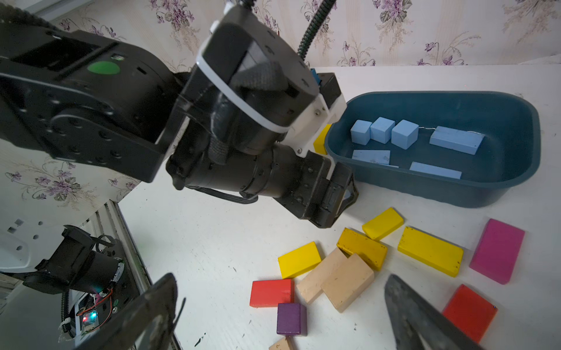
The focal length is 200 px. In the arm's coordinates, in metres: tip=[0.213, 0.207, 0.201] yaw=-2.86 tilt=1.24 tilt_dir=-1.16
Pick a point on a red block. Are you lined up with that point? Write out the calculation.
Red block: at (468, 311)
Where the gripper would land, going straight down: (342, 336)
Offset right in the picture ≈ 0.129 m
Offset up in the picture ≈ 0.013 m
Picture right, in the arm's axes = (cos(yaw), sin(yaw)) = (cos(-2.86), sin(-2.86)) = (-0.961, -0.278)
Picture up, in the arm's axes = (-sin(yaw), cos(yaw)) = (0.278, -0.961)
Move = offset right × picture right + offset up × picture up = 0.129 × (-0.961, -0.278) + 0.013 × (0.278, -0.961) = (-0.120, -0.048) m
New position = tip + move = (0.213, 0.207) + (-0.120, -0.048) = (0.093, 0.159) m
Distance to move = √((-0.120)² + (-0.048)²) = 0.129 m
Lined up (within 0.02 m)? 0.129 ≥ 0.02, so no
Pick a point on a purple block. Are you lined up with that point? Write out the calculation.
Purple block: at (291, 317)
Where the gripper would land, going straight down: (342, 336)
Offset right in the picture ≈ -0.053 m
Offset up in the picture ≈ 0.014 m
Picture right, in the arm's axes = (cos(yaw), sin(yaw)) = (cos(-2.86), sin(-2.86)) = (-0.961, -0.278)
Picture up, in the arm's axes = (-sin(yaw), cos(yaw)) = (0.278, -0.961)
Move = offset right × picture right + offset up × picture up = -0.053 × (-0.961, -0.278) + 0.014 × (0.278, -0.961) = (0.055, 0.001) m
New position = tip + move = (0.213, 0.207) + (0.055, 0.001) = (0.268, 0.208) m
Distance to move = √(0.055² + 0.001²) = 0.055 m
Lined up (within 0.02 m)? 0.055 ≥ 0.02, so no
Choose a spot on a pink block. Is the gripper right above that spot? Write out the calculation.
Pink block: at (497, 250)
Where the gripper would land, going straight down: (342, 336)
Offset right in the picture ≈ 0.183 m
Offset up in the picture ≈ 0.063 m
Picture right, in the arm's axes = (cos(yaw), sin(yaw)) = (cos(-2.86), sin(-2.86)) = (-0.961, -0.278)
Picture up, in the arm's axes = (-sin(yaw), cos(yaw)) = (0.278, -0.961)
Move = offset right × picture right + offset up × picture up = 0.183 × (-0.961, -0.278) + 0.063 × (0.278, -0.961) = (-0.158, -0.111) m
New position = tip + move = (0.213, 0.207) + (-0.158, -0.111) = (0.055, 0.096) m
Distance to move = √((-0.158)² + (-0.111)²) = 0.193 m
Lined up (within 0.02 m)? 0.193 ≥ 0.02, so no
